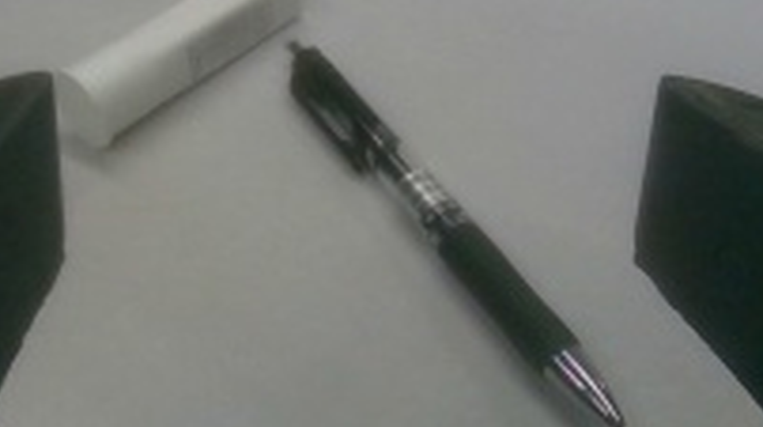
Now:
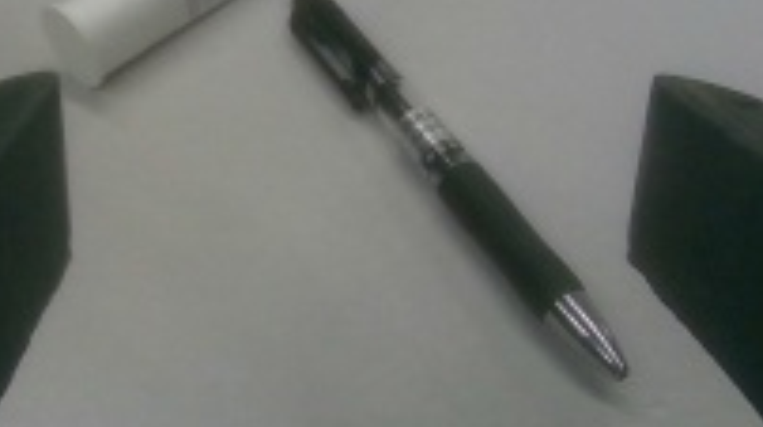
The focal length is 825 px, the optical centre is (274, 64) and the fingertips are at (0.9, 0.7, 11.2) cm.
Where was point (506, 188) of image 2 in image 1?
[502, 246]
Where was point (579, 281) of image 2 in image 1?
[575, 337]
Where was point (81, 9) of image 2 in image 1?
[90, 73]
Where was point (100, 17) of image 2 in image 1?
[108, 81]
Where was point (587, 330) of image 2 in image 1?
[584, 384]
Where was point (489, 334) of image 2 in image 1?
[489, 388]
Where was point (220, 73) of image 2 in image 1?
[224, 135]
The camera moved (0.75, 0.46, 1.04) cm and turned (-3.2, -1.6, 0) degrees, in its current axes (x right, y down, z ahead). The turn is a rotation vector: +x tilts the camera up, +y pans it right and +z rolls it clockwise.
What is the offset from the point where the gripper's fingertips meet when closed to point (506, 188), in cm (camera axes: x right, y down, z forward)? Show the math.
Same point in image 1: (502, 246)
Lens distortion: small
With the camera's turn undone = (502, 246) rotated by (3.2, 1.6, 0) degrees = (524, 199)
Shift in x = 524 - 506 = 18 px
Pixels from centre = 524 - 274 = 250 px
Depth = (focal length * move right - pixels from centre * move ahead) / shift = (825 * 0.75 - 250 * 1.04) / 18 = (618.75 - 260) / 18 = 358.75 / 18 = 19.9 cm
Right of the camera = (x - centre x) * depth / focal length = (506 - 274) * 19.9 / 825 = 5.6 cm
Down from the camera = (y - centre y) * depth / focal length = (188 - 64) * 19.9 / 825 = 3.0 cm
Offset = (right, down, depth) - fingertips = (5.6, 3.0, 19.9) - (0.9, 0.7, 11.2) = (4.7, 2.3, 8.7) cm
Between the fingers? no
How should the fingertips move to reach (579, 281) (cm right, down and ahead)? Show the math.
Same point in image 1: (575, 337)
Lens distortion: small
With the camera's turn undone = (575, 337) rotated by (3.2, 1.6, 0) degrees = (596, 289)
Shift in x = 596 - 579 = 17 px
Pixels from centre = 596 - 274 = 322 px
Depth = (focal length * move right - pixels from centre * move ahead) / shift = (825 * 0.75 - 322 * 1.04) / 17 = (618.75 - 334.88) / 17 = 283.87 / 17 = 16.7 cm
Right of the camera = (x - centre x) * depth / focal length = (579 - 274) * 16.7 / 825 = 6.2 cm
Down from the camera = (y - centre y) * depth / focal length = (281 - 64) * 16.7 / 825 = 4.4 cm
Offset = (right, down, depth) - fingertips = (6.2, 4.4, 16.7) - (0.9, 0.7, 11.2) = (5.3, 3.7, 5.5) cm
Between the fingers? no
